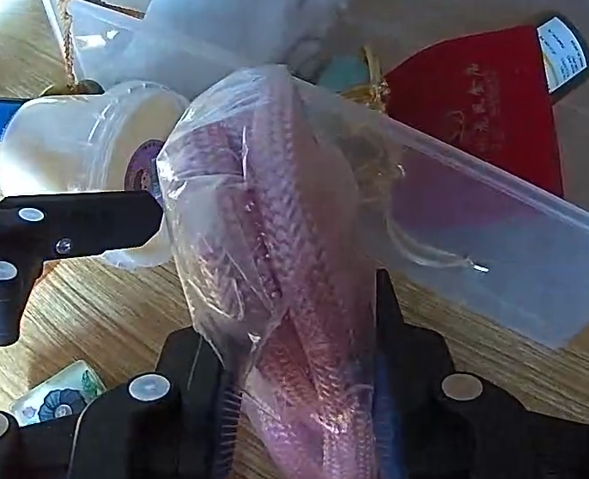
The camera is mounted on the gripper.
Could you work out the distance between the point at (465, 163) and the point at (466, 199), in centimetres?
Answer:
1.3 centimetres
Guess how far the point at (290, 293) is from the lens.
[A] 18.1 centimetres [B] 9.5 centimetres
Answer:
[B]
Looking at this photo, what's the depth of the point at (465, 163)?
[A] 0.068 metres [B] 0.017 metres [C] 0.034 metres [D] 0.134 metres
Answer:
[D]
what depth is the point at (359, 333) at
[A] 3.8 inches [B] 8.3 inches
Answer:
[A]
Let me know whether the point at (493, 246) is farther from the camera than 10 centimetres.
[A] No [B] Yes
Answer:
[B]
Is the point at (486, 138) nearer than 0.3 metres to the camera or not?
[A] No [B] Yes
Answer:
[B]
